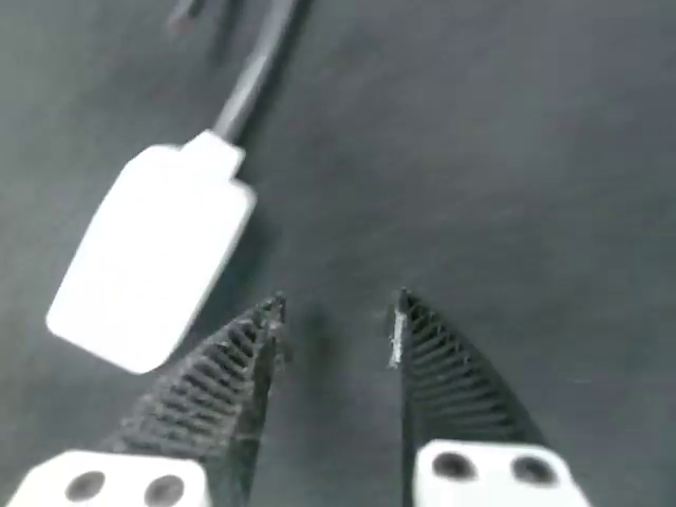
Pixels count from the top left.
Q: How wide should I open the fingers to get around the white block (cm)?
A: Best guess: 3.3 cm.
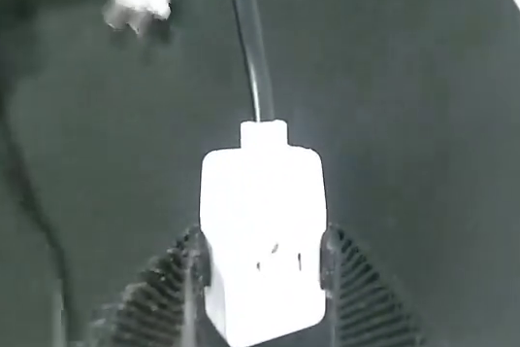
Q: How wide should I open the fingers to get around the white outlet socket (cm)?
A: Best guess: 3.4 cm.
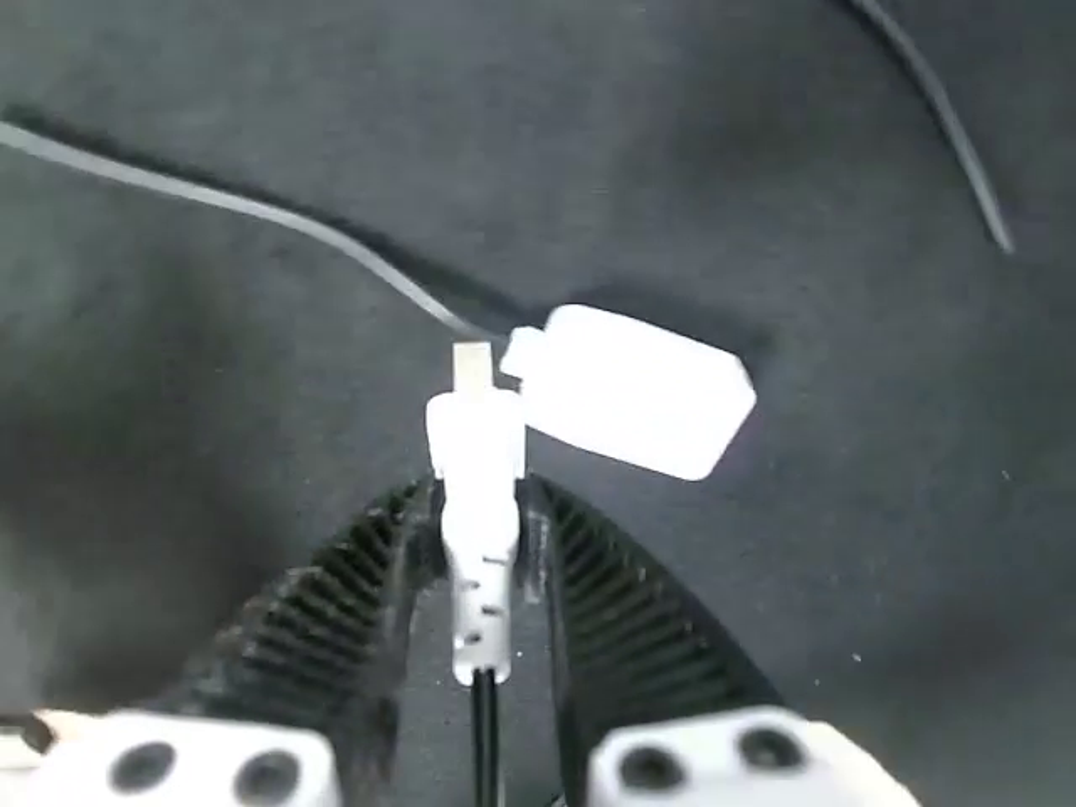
Q: How wide should I open the fingers to get around the small white rounded outlet block (cm)?
A: Best guess: 3.4 cm.
